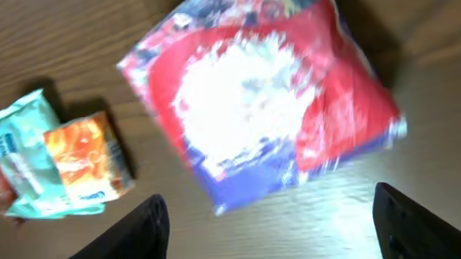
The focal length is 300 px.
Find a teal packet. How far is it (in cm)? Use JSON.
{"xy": [14, 130], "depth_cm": 25.6}
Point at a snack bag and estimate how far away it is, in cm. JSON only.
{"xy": [82, 143], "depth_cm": 24.8}
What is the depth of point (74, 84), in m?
0.27
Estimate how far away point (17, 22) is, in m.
0.27
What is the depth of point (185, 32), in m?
0.16
